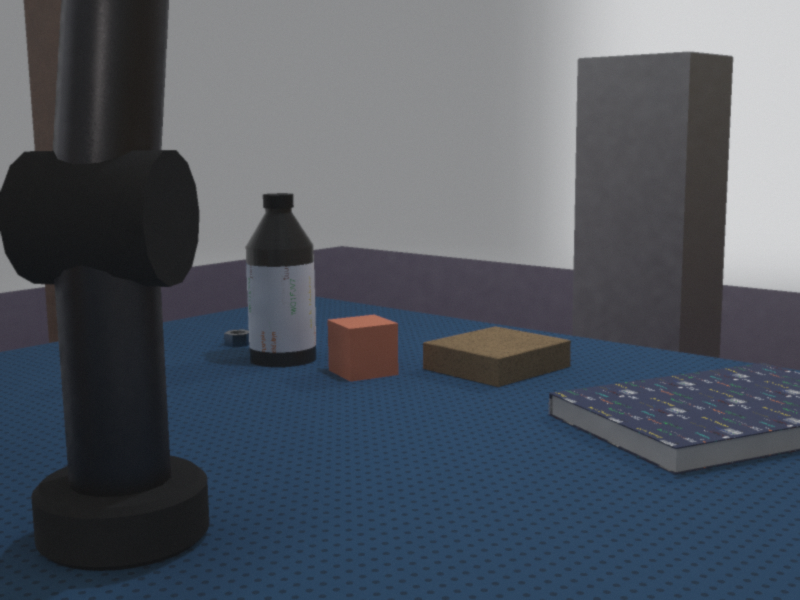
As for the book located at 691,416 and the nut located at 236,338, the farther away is the nut.
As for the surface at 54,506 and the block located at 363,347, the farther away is the block located at 363,347.
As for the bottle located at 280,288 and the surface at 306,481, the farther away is the bottle located at 280,288.
